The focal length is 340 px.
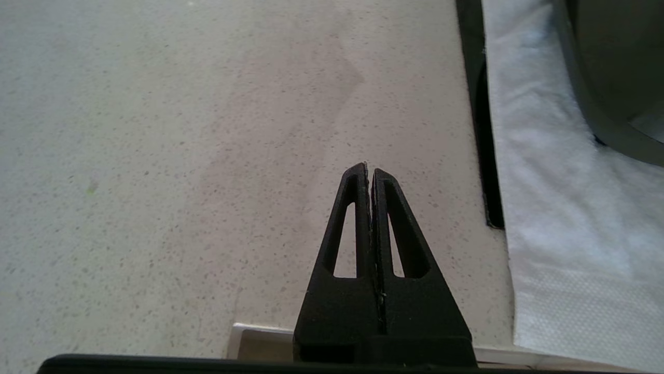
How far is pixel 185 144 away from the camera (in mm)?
335

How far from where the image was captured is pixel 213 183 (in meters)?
0.315

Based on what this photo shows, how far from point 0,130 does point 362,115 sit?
37.2cm

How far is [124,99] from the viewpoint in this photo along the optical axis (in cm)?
36.2

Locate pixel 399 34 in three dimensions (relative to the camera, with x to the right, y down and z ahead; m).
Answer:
(0.085, -0.200, 0.427)

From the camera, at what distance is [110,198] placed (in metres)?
0.307

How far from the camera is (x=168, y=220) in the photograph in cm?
29.8

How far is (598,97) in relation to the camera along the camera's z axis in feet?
0.951

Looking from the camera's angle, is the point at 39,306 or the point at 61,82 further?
the point at 61,82

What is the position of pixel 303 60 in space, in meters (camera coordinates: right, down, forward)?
(-0.035, -0.155, 0.398)

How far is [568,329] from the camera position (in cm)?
26.1

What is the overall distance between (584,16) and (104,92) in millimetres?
507

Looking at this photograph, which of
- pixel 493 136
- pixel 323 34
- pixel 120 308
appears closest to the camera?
pixel 120 308

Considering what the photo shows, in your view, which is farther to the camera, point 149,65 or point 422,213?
point 149,65

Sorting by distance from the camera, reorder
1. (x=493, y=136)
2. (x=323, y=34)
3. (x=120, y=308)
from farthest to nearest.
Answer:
(x=323, y=34) > (x=493, y=136) > (x=120, y=308)

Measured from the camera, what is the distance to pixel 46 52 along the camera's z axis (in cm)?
39.5

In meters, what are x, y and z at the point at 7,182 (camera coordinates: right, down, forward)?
(-0.306, -0.009, 0.314)

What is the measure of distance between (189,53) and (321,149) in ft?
0.688

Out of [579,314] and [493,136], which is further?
[493,136]

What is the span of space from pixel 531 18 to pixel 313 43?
0.272m

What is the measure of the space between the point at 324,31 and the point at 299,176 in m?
0.218

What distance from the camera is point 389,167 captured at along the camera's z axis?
0.329m

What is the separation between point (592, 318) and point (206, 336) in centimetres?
30.2
